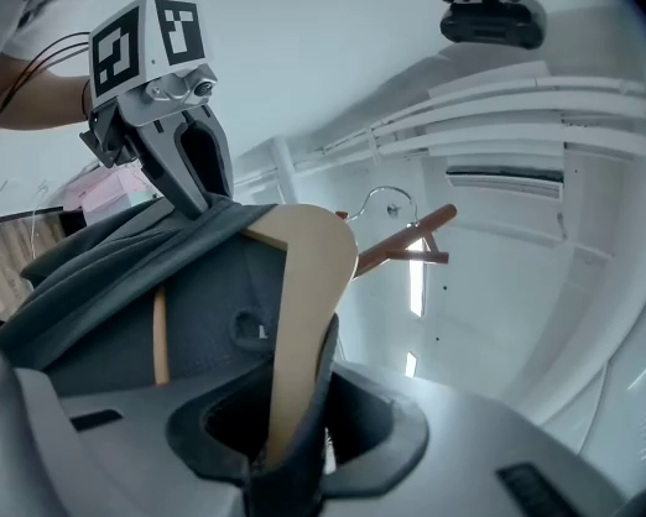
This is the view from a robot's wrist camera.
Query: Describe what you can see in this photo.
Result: A gripper in the foreground holds a light wooden piece that looks like part of a clothes hanger, with dark grey fabric draped over it. Another gripper with black and white square markers pinches the fabric at the upper left. Behind them is a white room with pipes near the ceiling, an air conditioner on the wall and a brown wooden hanger with a metal hook.
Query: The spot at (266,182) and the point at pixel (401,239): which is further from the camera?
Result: The spot at (266,182)
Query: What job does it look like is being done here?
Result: A dark garment seems to be being put on or taken off a wooden hanger.
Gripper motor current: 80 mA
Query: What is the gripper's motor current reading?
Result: 80 mA
